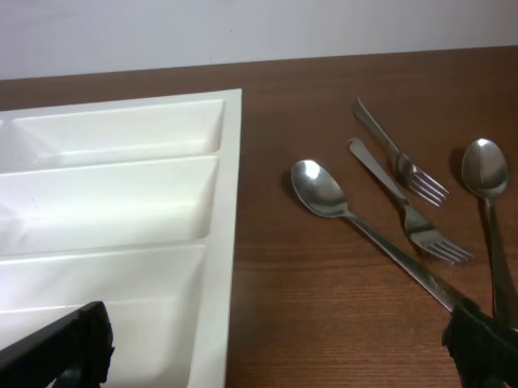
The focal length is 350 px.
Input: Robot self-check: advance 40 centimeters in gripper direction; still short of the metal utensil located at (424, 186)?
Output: Nope
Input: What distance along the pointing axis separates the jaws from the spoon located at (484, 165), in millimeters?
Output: The spoon located at (484, 165): 240 millimeters.
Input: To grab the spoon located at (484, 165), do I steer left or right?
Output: The spoon located at (484, 165)? right.
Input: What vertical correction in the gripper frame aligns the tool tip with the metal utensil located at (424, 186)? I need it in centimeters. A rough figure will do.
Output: The gripper's vertical error to the metal utensil located at (424, 186), expressed in its own frame, is 6 centimeters down.
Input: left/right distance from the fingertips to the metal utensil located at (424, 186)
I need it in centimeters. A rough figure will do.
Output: Roughly 14 centimeters right for the metal utensil located at (424, 186).
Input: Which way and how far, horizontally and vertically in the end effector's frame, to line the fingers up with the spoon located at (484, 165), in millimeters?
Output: To line the gripper up with the spoon located at (484, 165) in its own frame, it should move 193 millimeters right and 42 millimeters down.
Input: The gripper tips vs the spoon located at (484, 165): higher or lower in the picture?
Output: In the picture, the gripper tips appear lower than the spoon located at (484, 165).
